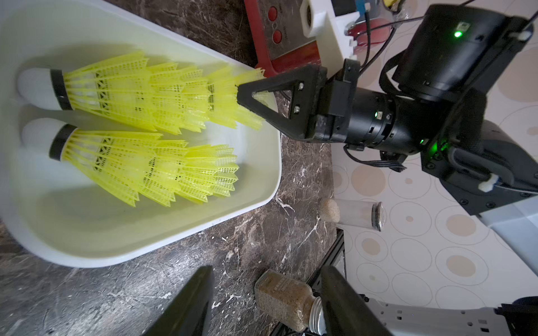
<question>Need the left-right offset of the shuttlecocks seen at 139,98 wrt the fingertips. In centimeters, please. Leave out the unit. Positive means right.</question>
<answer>-10.4</answer>
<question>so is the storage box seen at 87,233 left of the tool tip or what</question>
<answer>Yes.</answer>
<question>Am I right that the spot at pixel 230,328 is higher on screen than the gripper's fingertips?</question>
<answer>No.</answer>
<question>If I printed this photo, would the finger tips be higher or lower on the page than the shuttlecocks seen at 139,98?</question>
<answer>Lower.</answer>
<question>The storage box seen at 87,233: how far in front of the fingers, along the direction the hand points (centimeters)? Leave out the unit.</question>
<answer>4.1</answer>
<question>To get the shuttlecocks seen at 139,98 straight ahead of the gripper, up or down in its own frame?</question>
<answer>up</answer>
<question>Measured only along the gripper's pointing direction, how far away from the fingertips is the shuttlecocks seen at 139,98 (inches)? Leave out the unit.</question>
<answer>3.9</answer>
